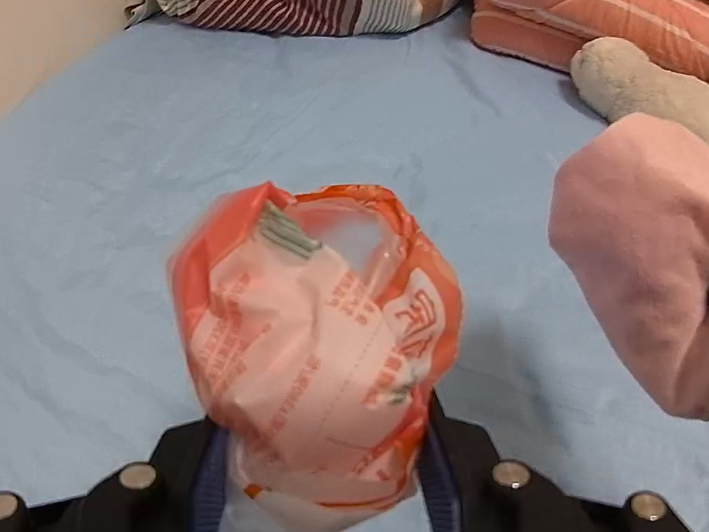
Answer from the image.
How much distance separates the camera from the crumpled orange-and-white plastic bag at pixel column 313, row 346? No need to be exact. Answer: around 9 centimetres
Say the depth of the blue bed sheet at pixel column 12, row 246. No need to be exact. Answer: around 41 centimetres
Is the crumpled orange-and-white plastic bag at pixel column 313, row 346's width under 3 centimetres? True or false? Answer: false
